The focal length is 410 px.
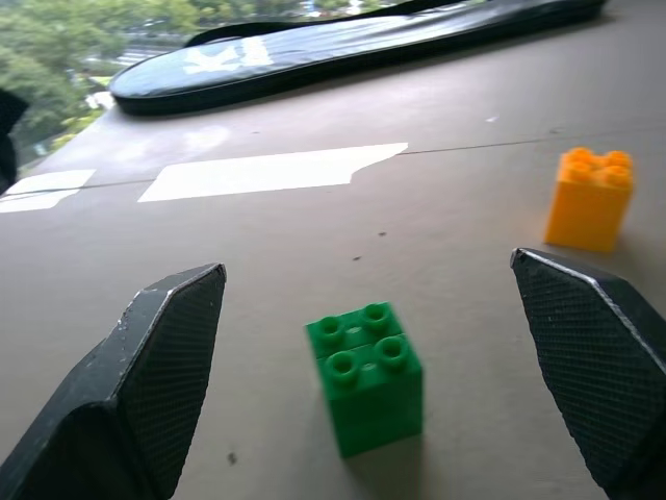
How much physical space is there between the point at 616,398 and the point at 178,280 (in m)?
0.081

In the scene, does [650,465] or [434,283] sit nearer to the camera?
[650,465]

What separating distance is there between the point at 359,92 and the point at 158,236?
0.924ft

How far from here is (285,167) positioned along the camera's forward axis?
31.5 cm

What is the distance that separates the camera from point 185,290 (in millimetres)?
79

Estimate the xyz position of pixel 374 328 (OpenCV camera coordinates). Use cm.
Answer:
(1.3, 2.5, 13.0)

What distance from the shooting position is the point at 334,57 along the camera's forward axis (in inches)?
18.68

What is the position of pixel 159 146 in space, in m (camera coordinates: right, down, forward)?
(-0.162, -0.098, 0.381)

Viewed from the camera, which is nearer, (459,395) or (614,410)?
(614,410)

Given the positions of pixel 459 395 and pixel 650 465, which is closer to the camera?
pixel 650 465

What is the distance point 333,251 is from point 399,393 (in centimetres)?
11.2

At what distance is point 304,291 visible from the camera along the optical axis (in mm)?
201

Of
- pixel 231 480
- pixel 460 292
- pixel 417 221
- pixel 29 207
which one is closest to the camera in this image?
pixel 231 480

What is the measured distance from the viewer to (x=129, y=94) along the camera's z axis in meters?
0.449

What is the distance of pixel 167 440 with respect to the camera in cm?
6.9

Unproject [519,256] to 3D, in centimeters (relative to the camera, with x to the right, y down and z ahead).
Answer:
(4.4, 0.1, 9.8)

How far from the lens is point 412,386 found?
0.123 metres

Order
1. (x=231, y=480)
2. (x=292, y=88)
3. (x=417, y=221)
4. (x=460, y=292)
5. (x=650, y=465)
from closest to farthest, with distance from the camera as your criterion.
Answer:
(x=650, y=465) → (x=231, y=480) → (x=460, y=292) → (x=417, y=221) → (x=292, y=88)

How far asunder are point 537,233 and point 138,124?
1.332ft

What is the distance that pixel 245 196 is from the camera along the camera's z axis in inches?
11.26

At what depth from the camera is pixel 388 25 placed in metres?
0.559

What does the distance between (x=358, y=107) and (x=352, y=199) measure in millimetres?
176
